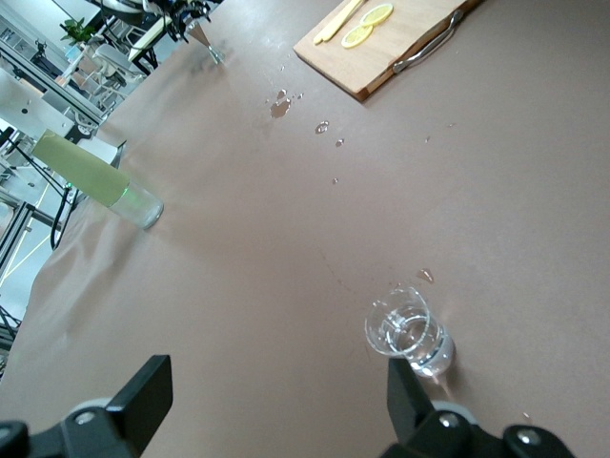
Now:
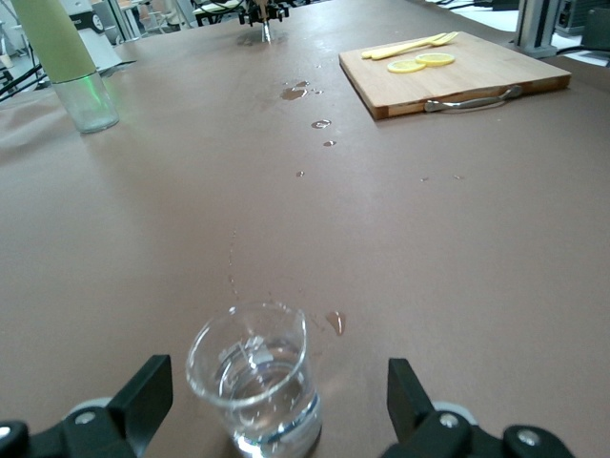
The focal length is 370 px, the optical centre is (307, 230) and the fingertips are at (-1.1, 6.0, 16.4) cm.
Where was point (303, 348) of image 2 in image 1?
[423, 305]
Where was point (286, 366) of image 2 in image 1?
[415, 318]
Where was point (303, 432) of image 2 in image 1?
[445, 347]
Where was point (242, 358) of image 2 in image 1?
[389, 326]
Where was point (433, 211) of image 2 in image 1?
[446, 163]
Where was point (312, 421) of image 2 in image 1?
[446, 338]
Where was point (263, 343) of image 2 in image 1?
[396, 313]
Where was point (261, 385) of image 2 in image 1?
[409, 336]
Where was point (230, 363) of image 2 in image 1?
[386, 331]
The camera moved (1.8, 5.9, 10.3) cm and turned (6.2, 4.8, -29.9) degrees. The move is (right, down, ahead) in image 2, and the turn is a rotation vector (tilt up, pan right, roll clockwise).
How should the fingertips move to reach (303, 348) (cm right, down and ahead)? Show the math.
Match in image 1: (423, 305)
Lens distortion: small
Without the rotation = (423, 305) rotated by (-6.2, -4.8, 29.9) degrees = (331, 386)
Shift in y = 386 - 348 = 38 px
Pixels from centre = 386 - 230 = 156 px
Depth = (focal length × move down - pixels from centre × move ahead) / shift = (370 × 5.9 - 156 × 10.3) / 38 = (2183 - 1606.8) / 38 = 576.2 / 38 = 15.2 cm
Right of the camera = (x - centre x) × depth / focal length = (303 - 307) × 15.2 / 370 = -0.2 cm
Down from the camera = (y - centre y) × depth / focal length = (348 - 230) × 15.2 / 370 = 4.8 cm
From the fingertips = (right, down, depth) - fingertips = (-0.2, 4.8, 15.2) - (-1.1, 6.0, 16.4) = (0.9, -1.2, -1.2) cm
Between the fingers? maybe
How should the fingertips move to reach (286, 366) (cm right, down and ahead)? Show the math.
Match in image 1: (415, 318)
Lens distortion: small
Without the rotation = (415, 318) rotated by (-6.2, -4.8, 29.9) degrees = (317, 394)
Shift in x = 317 - 286 = 31 px
Pixels from centre = 317 - 307 = 10 px
Depth = (focal length × move right - pixels from centre × move ahead) / shift = (370 × 1.8 - 10 × 10.3) / 31 = (666 - 103) / 31 = 563 / 31 = 18.2 cm
Right of the camera = (x - centre x) × depth / focal length = (286 - 307) × 18.2 / 370 = -1.0 cm
Down from the camera = (y - centre y) × depth / focal length = (366 - 230) × 18.2 / 370 = 6.7 cm
From the fingertips = (right, down, depth) - fingertips = (-1.0, 6.7, 18.2) - (-1.1, 6.0, 16.4) = (0.1, 0.7, 1.8) cm
Between the fingers? no
